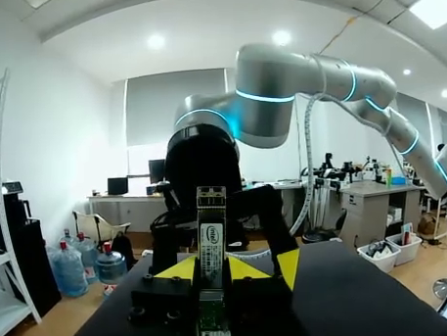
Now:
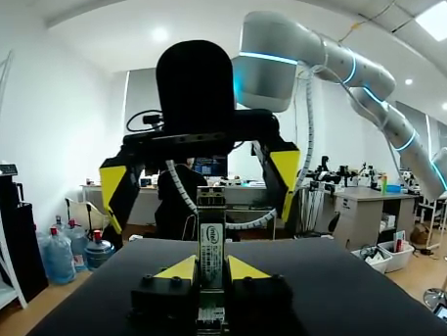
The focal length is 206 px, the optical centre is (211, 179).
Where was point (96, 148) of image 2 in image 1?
[100, 159]
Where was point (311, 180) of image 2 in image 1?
[316, 178]
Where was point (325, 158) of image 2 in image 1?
[328, 155]
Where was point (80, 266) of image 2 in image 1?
[92, 278]
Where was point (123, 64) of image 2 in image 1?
[121, 73]
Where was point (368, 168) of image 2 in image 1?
[372, 162]
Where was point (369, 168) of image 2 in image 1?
[373, 161]
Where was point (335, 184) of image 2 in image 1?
[341, 181]
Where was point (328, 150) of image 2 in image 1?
[331, 147]
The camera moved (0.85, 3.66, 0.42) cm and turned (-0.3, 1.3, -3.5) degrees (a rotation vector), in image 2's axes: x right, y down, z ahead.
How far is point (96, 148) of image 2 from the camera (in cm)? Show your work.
In image 1: (100, 159)
Lens distortion: too large to triangulate
Depth ≈ 273.5 cm
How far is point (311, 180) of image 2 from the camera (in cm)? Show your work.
In image 1: (316, 178)
Lens distortion: too large to triangulate
Depth ≈ 236.1 cm
